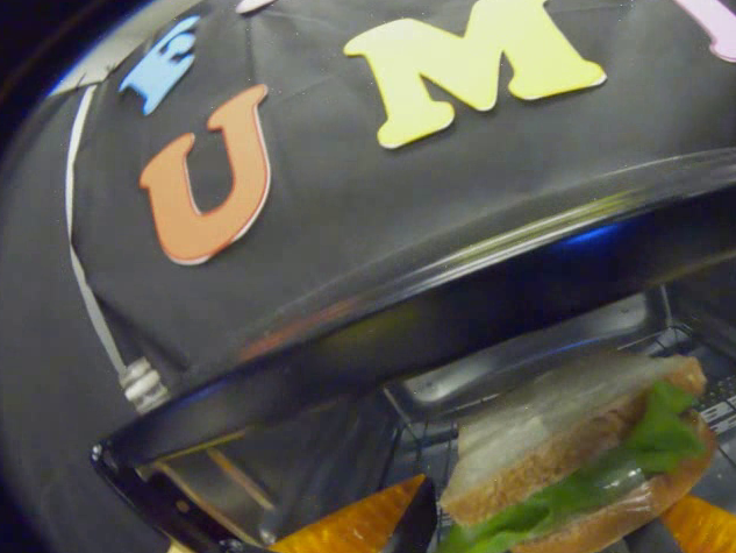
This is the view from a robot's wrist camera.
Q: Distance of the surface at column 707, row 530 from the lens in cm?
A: It's roughly 4.6cm from the lens.
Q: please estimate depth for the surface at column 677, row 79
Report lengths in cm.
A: It's roughly 35.5cm from the lens.
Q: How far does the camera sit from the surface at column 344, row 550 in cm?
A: Looks like 8.1cm.
